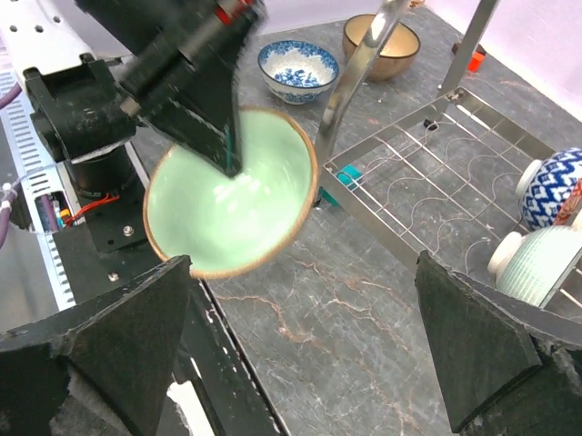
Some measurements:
The estimated depth of the spot at (x=108, y=139) from the camera is thirty-seven centimetres.
From the lens, the spot at (x=278, y=358) is about thirty-seven centimetres away.
Measured from the camera, the closer of the spot at (x=100, y=331) and the spot at (x=530, y=102) is the spot at (x=100, y=331).
Seen from the camera, the spot at (x=70, y=371) lies at a depth of seven centimetres.
